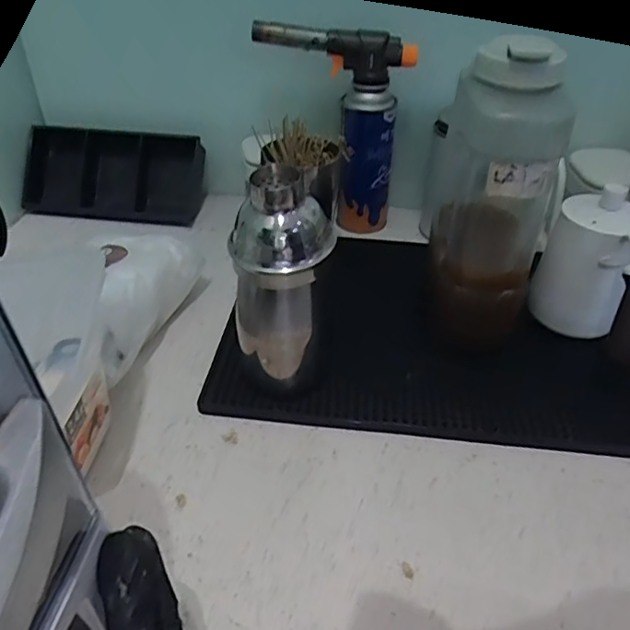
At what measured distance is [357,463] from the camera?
459mm

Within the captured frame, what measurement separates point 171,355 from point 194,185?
0.273 m

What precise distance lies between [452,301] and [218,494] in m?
0.264

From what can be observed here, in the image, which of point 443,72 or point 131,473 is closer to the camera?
point 131,473

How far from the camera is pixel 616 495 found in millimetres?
440

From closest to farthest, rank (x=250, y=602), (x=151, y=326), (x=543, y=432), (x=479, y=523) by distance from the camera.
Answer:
(x=250, y=602) < (x=479, y=523) < (x=543, y=432) < (x=151, y=326)

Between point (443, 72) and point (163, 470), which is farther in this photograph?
point (443, 72)

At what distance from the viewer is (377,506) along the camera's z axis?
431 mm

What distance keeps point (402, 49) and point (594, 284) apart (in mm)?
314

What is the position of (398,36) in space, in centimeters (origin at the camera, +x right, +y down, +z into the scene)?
(8.8, -29.5, 61.1)

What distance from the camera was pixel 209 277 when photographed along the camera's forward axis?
25.25 inches

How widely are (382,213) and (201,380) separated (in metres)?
0.308

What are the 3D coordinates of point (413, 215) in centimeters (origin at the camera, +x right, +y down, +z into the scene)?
(12.3, -12.4, 72.5)

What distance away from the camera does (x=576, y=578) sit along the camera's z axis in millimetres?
392

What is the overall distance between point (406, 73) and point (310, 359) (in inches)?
14.19

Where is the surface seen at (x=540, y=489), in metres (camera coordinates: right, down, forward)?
(0.173, 0.134, 0.445)

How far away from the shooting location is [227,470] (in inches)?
17.82

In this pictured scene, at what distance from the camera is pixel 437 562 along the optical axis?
0.396 metres

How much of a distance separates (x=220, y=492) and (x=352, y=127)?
0.414 m

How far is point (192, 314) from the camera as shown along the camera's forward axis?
58.6cm

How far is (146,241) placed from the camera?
0.577 m

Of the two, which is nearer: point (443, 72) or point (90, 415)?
point (90, 415)

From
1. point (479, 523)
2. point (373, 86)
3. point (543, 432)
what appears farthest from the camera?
point (373, 86)
